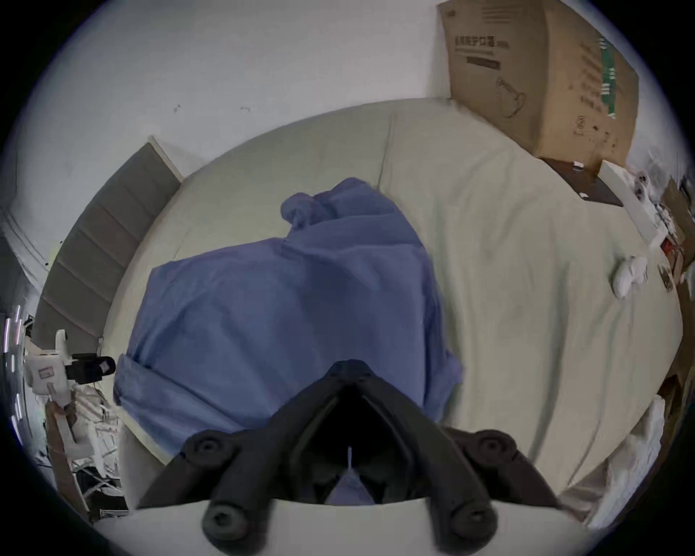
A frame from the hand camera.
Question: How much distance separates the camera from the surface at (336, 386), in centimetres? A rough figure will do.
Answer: Maybe 8 cm.

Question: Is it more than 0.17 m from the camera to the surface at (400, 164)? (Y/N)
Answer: Y.

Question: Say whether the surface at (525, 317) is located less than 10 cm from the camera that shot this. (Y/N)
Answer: N.

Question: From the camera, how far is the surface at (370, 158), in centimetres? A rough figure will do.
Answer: Maybe 38 cm.

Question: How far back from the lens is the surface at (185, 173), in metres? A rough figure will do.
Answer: Estimated at 0.86 m.

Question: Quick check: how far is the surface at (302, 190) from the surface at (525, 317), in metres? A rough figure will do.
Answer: Close to 0.41 m.

